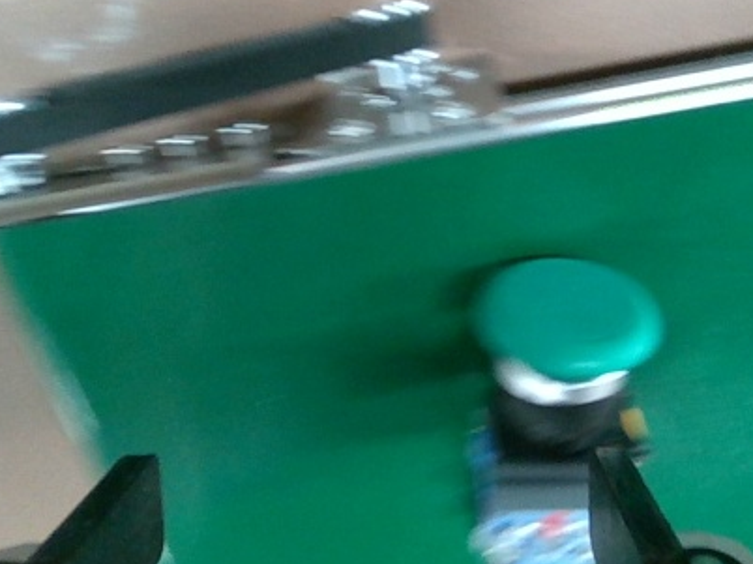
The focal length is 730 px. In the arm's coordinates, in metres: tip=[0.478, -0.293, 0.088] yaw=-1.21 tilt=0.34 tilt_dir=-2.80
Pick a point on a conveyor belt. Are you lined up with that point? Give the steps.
Conveyor belt: pixel (291, 356)
Where the gripper would land: (385, 388)
Error right in the picture ≈ -0.024 m
Error up in the picture ≈ 0.010 m
Picture right, in the arm's axes = (cos(yaw), sin(yaw)) = (cos(-1.21), sin(-1.21)) = (0.353, -0.936)
Picture up, in the arm's axes = (-sin(yaw), cos(yaw)) = (0.936, 0.353)
Move = error right × picture right + error up × picture up = -0.024 × (0.353, -0.936) + 0.010 × (0.936, 0.353) = (0.001, 0.026) m
Goal = tip + move = (0.478, -0.293) + (0.001, 0.026) = (0.479, -0.267) m
Length of the move = √(0.001² + 0.026²) = 0.026 m
Lined up (within 0.02 m)? 0.026 ≥ 0.02, so no
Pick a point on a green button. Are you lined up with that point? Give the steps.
Green button: pixel (568, 336)
Where the gripper would land: (385, 388)
Error right in the picture ≈ 0.044 m
Error up in the picture ≈ 0.025 m
Picture right, in the arm's axes = (cos(yaw), sin(yaw)) = (cos(-1.21), sin(-1.21)) = (0.353, -0.936)
Picture up, in the arm's axes = (-sin(yaw), cos(yaw)) = (0.936, 0.353)
Move = error right × picture right + error up × picture up = 0.044 × (0.353, -0.936) + 0.025 × (0.936, 0.353) = (0.039, -0.032) m
Goal = tip + move = (0.478, -0.293) + (0.039, -0.032) = (0.517, -0.325) m
Length of the move = √(0.039² + (-0.032)²) = 0.050 m
Lined up (within 0.02 m)? 0.050 ≥ 0.02, so no
